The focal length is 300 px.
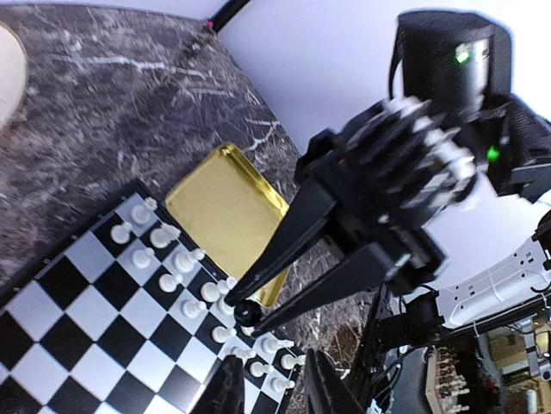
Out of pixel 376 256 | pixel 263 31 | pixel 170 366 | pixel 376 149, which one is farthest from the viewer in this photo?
pixel 263 31

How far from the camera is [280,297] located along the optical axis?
1.210 feet

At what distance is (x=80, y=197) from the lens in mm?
233

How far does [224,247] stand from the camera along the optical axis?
33.6 centimetres

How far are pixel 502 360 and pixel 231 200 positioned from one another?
4.37m

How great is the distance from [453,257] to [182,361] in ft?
1.95

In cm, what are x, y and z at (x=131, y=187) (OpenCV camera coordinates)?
(-13.1, -2.0, 26.2)

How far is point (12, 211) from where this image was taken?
17.8cm

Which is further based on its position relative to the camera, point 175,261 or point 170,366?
point 175,261

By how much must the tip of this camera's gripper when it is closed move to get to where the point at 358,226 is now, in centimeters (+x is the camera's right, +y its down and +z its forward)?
(4.2, -4.5, 4.8)

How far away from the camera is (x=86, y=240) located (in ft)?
0.68

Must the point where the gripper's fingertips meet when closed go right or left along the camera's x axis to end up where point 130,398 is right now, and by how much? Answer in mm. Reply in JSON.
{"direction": "left", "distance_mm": 106}

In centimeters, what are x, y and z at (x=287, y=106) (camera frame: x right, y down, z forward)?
(4.6, -23.3, 65.3)

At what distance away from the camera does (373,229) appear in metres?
0.14

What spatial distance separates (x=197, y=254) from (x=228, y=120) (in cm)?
28.0

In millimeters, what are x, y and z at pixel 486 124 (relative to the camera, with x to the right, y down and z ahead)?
(149, -57, 158)

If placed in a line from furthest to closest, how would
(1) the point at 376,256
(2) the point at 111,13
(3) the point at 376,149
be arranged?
1. (2) the point at 111,13
2. (1) the point at 376,256
3. (3) the point at 376,149

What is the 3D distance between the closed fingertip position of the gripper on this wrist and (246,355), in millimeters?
181

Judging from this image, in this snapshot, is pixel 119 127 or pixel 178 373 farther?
pixel 119 127

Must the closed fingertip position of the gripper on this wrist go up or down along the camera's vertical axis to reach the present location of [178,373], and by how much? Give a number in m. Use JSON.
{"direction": "down", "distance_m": 0.083}

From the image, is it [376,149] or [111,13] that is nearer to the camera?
[376,149]

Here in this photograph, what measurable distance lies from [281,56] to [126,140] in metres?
0.46

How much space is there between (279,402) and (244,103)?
18.85 inches

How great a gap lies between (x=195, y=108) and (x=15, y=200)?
0.956 feet

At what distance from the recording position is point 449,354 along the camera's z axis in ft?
2.19

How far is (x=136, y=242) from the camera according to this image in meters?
0.24

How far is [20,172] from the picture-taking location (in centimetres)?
19.3
